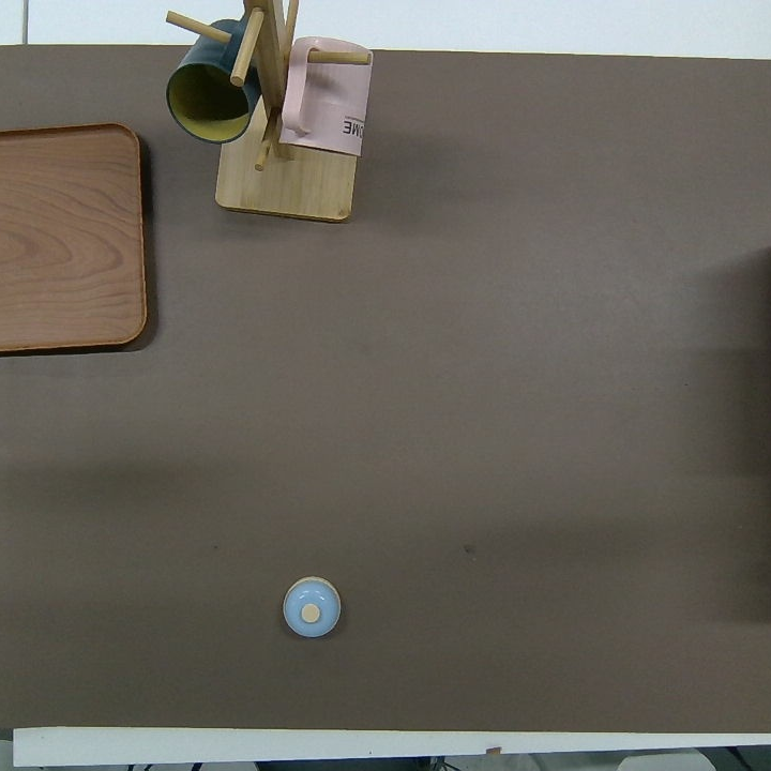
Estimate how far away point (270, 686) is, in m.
0.819
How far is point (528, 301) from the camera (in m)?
0.865
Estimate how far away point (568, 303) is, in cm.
86.5
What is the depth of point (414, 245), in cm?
87.2
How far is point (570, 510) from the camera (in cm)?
84.3
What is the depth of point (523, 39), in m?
0.891
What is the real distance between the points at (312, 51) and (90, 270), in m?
0.370
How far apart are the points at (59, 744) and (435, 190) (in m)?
0.765
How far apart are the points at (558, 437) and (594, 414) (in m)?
0.050
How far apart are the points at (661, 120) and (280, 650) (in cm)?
76.9
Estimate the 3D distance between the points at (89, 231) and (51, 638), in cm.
46.6
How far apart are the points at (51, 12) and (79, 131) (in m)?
0.156
